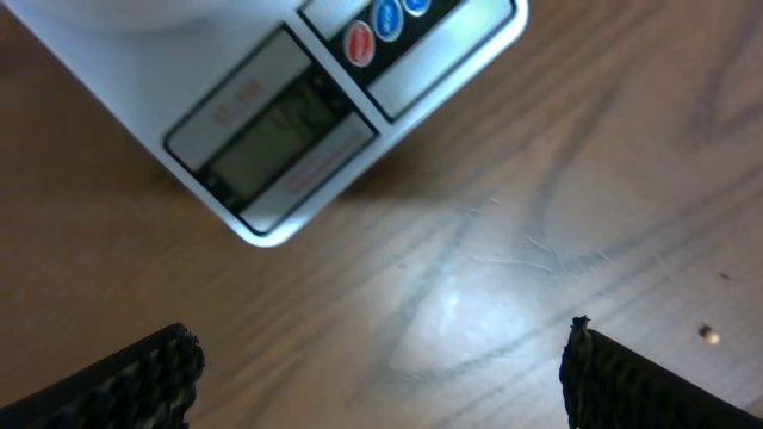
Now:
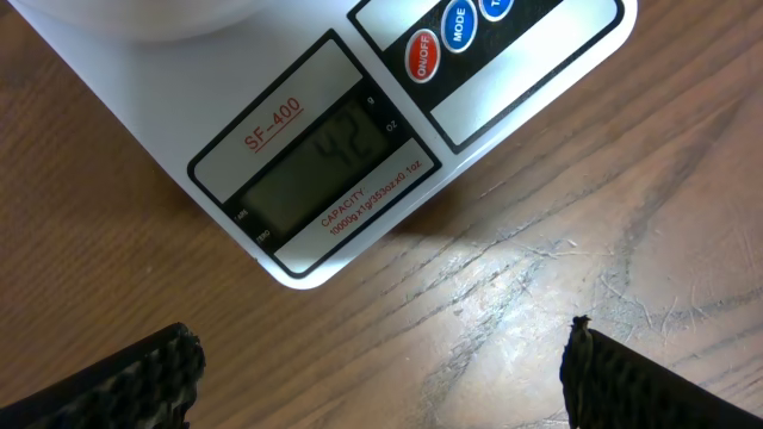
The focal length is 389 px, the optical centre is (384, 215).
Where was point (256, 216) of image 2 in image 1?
[224, 182]
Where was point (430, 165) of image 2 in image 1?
[371, 134]
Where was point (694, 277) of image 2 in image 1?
[595, 227]
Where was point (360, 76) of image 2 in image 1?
[309, 61]
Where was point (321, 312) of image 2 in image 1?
[284, 272]
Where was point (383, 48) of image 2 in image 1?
[327, 37]
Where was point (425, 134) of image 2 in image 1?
[364, 108]
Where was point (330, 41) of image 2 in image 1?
[283, 31]
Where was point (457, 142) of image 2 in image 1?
[392, 115]
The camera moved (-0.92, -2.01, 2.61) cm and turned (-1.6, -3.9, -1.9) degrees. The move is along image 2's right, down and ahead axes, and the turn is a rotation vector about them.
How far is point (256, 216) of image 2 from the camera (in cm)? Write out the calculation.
Same point in image 1: (224, 182)
Lens distortion: small
With the camera's turn undone = (224, 182) rotated by (1.6, 3.9, 1.9) degrees = (255, 167)
Parallax in y = 167 − 216 = -49 px
Pixels from centre = 167 − 215 = -48 px
Depth = (focal length × move down − pixels from centre × move ahead) / parallax = (389 × (-2.01) − (-48) × 2.61) / (-49) = (-781.89 − (-125.28)) / (-49) = -656.61 / (-49) = 13.4 cm
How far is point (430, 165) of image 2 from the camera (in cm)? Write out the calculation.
Same point in image 1: (371, 134)
Lens distortion: small
With the camera's turn undone = (371, 134) rotated by (1.6, 3.9, 1.9) degrees = (400, 123)
Parallax in y = 123 − 165 = -42 px
Pixels from centre = 123 − 215 = -92 px
Depth = (focal length × move down − pixels from centre × move ahead) / parallax = (389 × (-2.01) − (-92) × 2.61) / (-42) = (-781.89 − (-240.12)) / (-42) = -541.77 / (-42) = 12.9 cm
